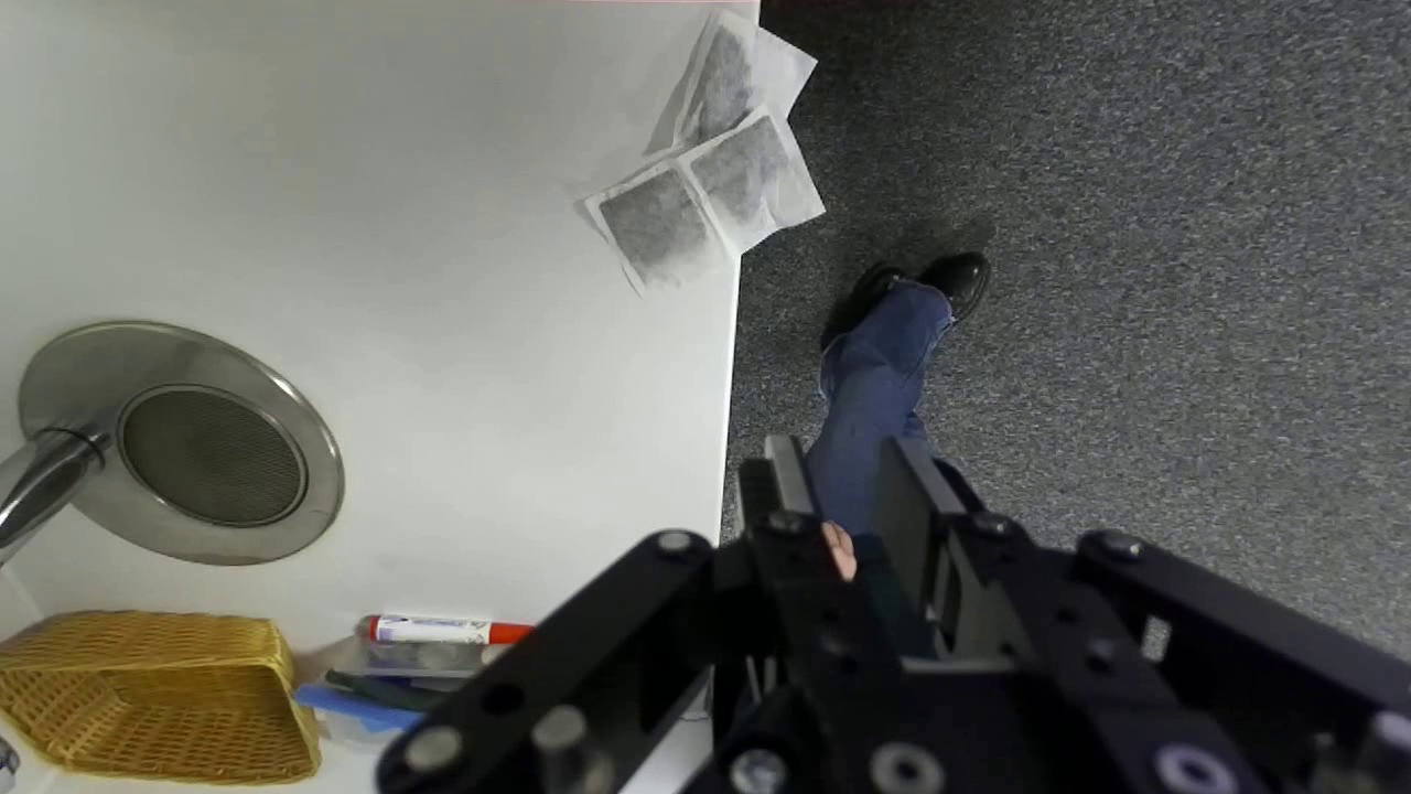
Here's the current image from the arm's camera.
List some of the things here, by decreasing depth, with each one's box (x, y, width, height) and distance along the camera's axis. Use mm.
black shoe: [820, 264, 84, 86]; 1707 mm
black shoe: [916, 253, 75, 69]; 1678 mm
clear plastic container: [314, 709, 88, 43]; 768 mm
yellow wicker basket: [0, 612, 320, 172]; 746 mm
clear plastic container: [331, 637, 165, 41]; 716 mm
red marker: [357, 614, 175, 31]; 697 mm
blue plastic object: [294, 684, 129, 49]; 684 mm
round metal drain: [20, 322, 323, 243]; 601 mm
silver metal faucet: [0, 429, 104, 136]; 559 mm
white tea bag: [586, 161, 143, 132]; 499 mm
white tea bag: [679, 107, 146, 149]; 481 mm
white tea bag: [676, 11, 141, 135]; 443 mm

